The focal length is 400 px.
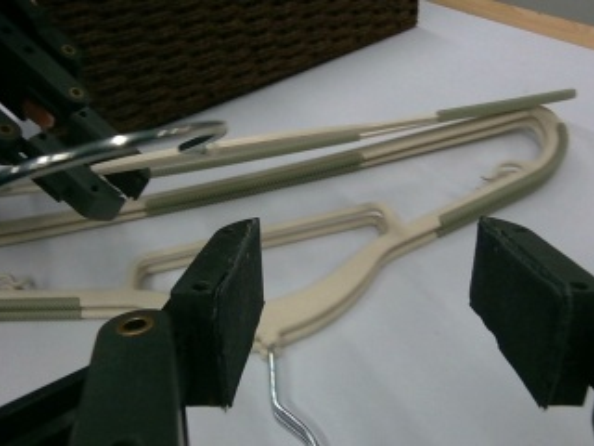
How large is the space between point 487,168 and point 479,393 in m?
0.149

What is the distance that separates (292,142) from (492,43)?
25.8 cm

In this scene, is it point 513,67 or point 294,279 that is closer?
point 294,279

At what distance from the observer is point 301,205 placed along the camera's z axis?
0.261 metres

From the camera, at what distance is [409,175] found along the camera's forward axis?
0.262m

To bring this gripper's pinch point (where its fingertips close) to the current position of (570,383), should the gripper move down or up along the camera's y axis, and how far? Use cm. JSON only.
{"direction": "down", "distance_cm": 2.4}

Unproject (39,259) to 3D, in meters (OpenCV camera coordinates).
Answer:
(-0.161, 0.023, 0.269)

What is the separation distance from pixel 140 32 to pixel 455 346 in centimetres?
30.4

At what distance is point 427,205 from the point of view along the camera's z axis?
240mm

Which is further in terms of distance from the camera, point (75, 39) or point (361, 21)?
point (361, 21)

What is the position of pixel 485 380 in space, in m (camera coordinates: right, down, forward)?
(0.080, 0.066, 0.163)

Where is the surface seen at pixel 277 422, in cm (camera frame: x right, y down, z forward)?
(-0.8, 8.3, 16.9)

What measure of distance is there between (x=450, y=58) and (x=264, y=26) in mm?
173

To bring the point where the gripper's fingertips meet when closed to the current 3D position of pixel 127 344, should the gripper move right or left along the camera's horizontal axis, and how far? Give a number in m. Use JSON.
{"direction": "left", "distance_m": 0.046}

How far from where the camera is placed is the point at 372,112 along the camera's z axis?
32.2 cm

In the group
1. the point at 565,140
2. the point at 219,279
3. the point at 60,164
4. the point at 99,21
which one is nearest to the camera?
the point at 219,279

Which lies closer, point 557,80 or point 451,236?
point 451,236

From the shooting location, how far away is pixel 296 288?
21.6 cm

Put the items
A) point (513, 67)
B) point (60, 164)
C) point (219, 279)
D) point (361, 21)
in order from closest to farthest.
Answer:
point (219, 279) < point (60, 164) < point (513, 67) < point (361, 21)

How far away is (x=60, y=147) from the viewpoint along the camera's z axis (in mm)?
176

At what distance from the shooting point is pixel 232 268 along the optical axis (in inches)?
3.16

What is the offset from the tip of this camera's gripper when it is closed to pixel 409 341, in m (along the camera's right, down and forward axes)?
(0.033, 0.048, 0.072)

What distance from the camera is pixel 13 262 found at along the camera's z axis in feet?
0.889

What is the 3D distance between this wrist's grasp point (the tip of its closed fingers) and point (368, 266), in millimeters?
100

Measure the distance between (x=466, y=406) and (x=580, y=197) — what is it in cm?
14.6

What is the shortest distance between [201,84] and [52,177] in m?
0.208

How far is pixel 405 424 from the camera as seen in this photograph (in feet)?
0.519
